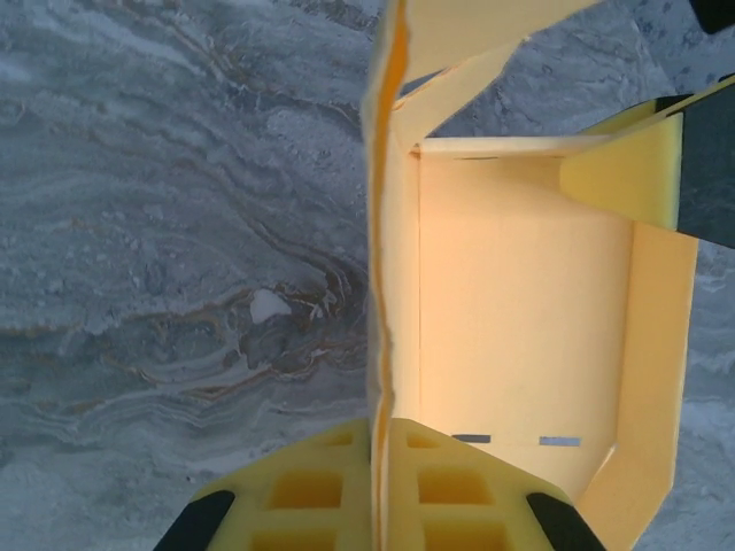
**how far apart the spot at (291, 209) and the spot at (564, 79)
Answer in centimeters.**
about 34.4 cm

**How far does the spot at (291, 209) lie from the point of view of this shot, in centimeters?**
about 26.8 cm

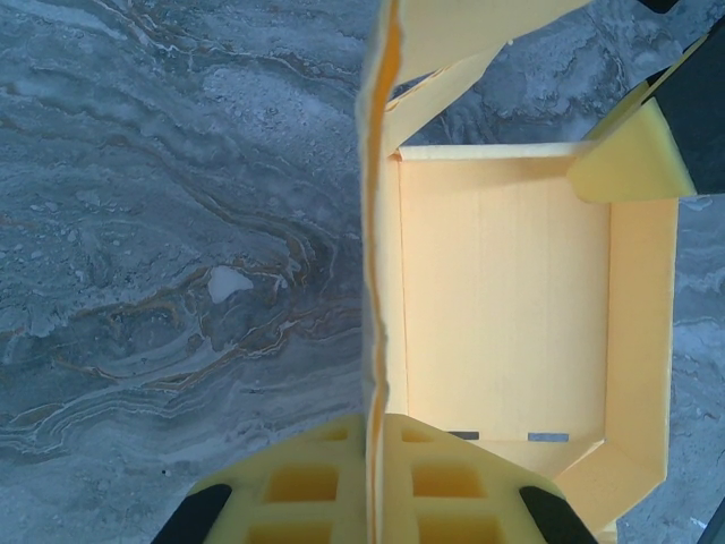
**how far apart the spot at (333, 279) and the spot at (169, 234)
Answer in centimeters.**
about 8.8 cm

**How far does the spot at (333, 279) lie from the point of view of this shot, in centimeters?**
about 24.9 cm

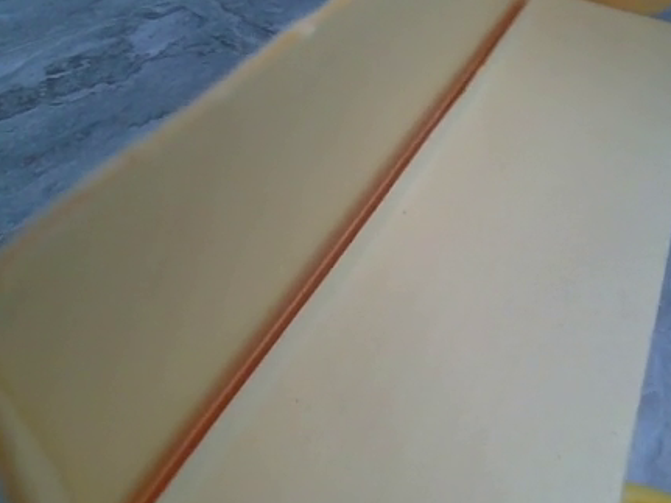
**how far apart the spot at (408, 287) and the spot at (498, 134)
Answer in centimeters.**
about 3.8 cm

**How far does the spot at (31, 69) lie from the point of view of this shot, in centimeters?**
about 33.8 cm

